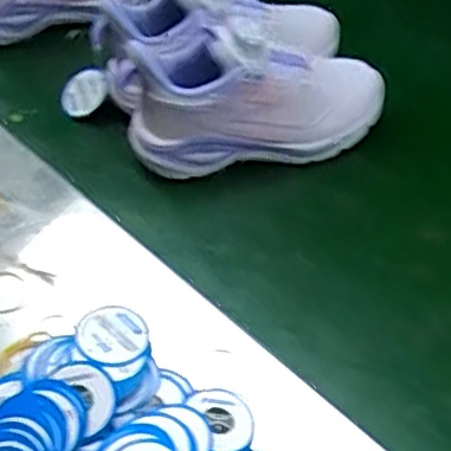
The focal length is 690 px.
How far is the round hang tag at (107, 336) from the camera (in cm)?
44.5
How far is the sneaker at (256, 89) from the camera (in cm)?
55.8
